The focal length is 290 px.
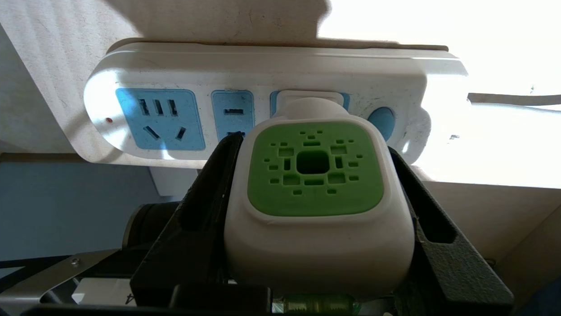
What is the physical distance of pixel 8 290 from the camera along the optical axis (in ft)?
1.139

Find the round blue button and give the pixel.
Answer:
[381,124]

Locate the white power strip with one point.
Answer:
[264, 71]

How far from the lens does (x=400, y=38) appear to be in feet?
0.427

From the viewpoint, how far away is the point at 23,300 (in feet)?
1.115

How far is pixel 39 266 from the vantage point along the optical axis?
0.368 metres

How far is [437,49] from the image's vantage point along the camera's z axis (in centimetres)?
12.9

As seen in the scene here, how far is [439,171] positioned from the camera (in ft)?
0.591

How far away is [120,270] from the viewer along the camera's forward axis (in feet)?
1.170
